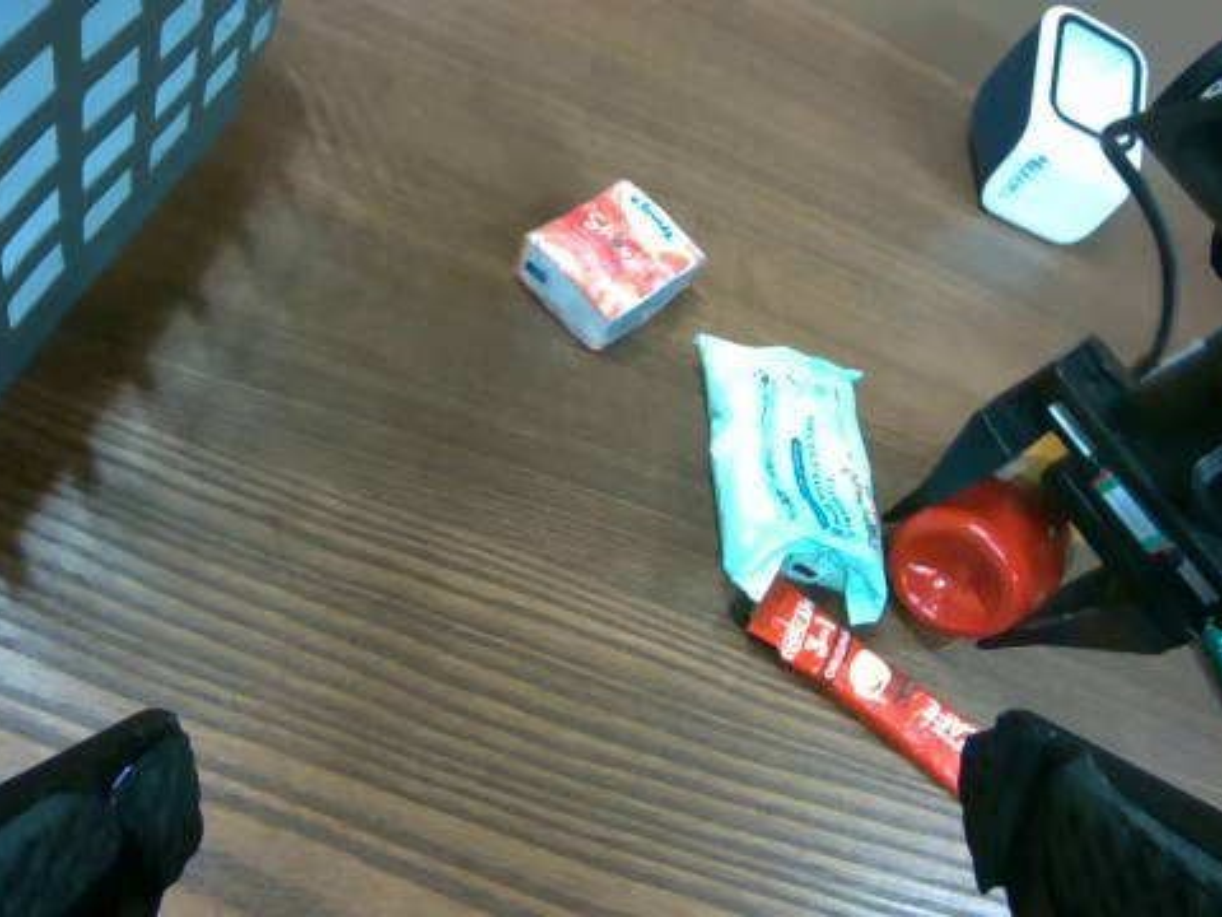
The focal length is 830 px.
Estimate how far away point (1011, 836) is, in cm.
8.9
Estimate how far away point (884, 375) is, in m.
0.43
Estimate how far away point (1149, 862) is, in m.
0.07
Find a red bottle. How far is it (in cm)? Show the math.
Location: (978, 548)
Edges: (952, 501), (1014, 624)
Size in pixels = √((1014 − 952)² + (624 − 501)²) = 138 px
True size ≈ 5.3 cm
Depth = focal length × true size ÷ size in pixels = 830 × 5.3 ÷ 138 = 31.9 cm
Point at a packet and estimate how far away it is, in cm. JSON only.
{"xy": [798, 508], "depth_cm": 31.3}
